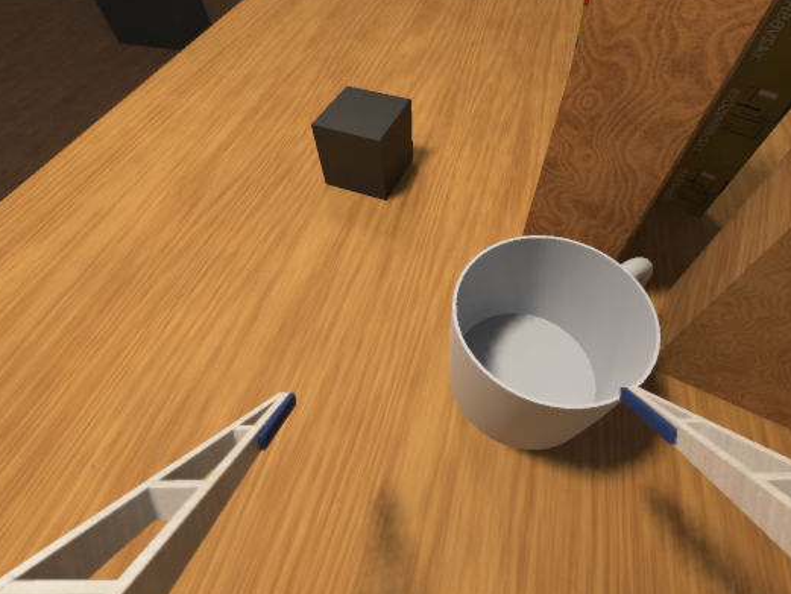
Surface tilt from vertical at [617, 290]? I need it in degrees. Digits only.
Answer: 1
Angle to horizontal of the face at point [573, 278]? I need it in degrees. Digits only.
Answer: 89
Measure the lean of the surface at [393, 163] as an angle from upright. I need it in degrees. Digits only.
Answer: 0
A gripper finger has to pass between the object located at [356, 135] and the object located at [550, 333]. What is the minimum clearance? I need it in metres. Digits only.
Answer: 0.12
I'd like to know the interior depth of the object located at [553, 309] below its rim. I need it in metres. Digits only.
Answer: 0.06
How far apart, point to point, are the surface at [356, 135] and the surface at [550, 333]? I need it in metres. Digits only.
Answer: 0.17
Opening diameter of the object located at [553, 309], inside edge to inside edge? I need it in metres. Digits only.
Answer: 0.08
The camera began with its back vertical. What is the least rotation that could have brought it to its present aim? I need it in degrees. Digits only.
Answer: 56
